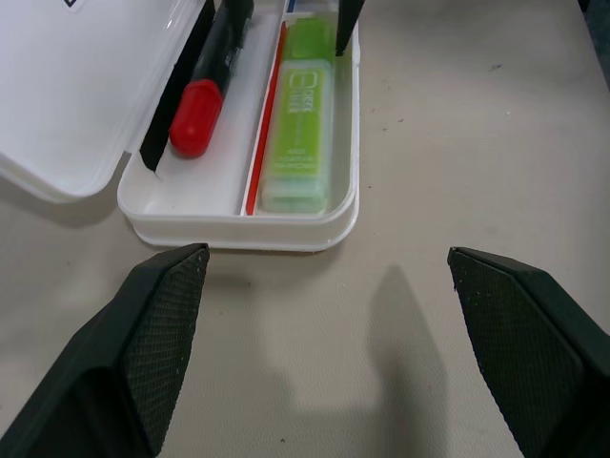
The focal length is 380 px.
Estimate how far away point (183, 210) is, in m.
0.15
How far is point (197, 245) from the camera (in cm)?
9.8
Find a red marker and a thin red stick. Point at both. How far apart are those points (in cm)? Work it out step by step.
Red marker: at (194, 119), depth ≈ 15.8 cm
Thin red stick: at (264, 135), depth ≈ 15.4 cm
Gap in the image plane ≈ 3.1 cm
Depth gap = 15.8 - 15.4 = 0.4 cm
Distance = sqrt(gap in the image plane^2 + depth gap^2) = sqrt(3.1^2 + 0.4^2) = 3.1 cm
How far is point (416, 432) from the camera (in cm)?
11.0
